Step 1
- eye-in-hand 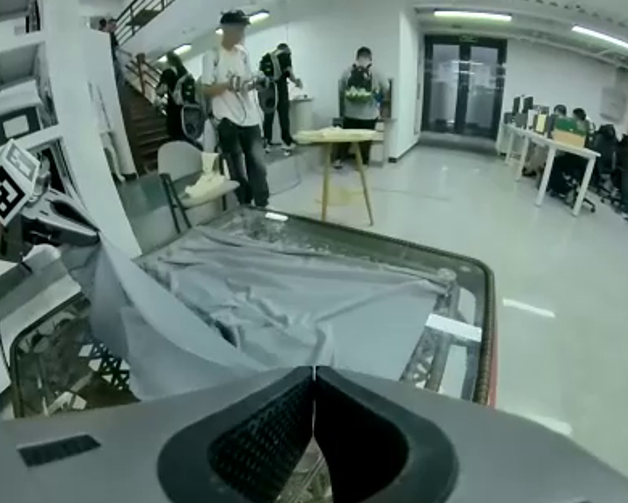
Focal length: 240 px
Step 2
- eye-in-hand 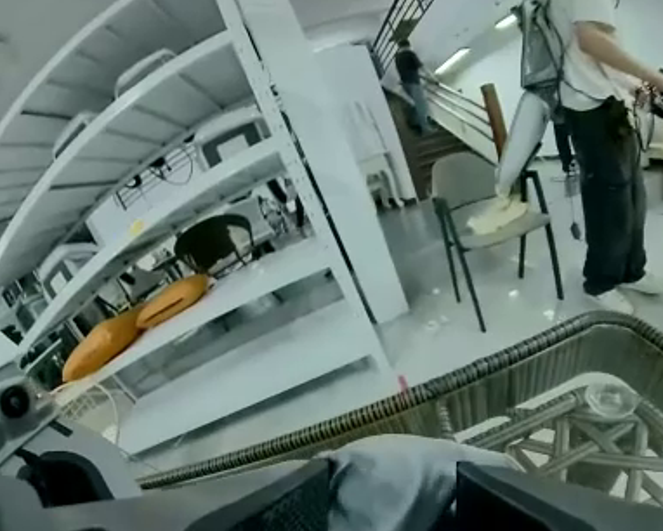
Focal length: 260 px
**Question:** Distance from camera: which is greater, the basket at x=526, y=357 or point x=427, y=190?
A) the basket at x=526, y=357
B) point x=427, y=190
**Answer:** B

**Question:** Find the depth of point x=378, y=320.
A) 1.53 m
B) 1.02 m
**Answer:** A

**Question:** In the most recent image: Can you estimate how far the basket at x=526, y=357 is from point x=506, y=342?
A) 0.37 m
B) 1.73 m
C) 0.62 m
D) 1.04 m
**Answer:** D

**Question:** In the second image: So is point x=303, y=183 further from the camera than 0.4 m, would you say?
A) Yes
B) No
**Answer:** A

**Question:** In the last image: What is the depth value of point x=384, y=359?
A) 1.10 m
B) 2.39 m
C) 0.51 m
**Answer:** A

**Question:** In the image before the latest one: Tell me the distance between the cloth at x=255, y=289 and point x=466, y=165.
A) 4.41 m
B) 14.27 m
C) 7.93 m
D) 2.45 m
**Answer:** A

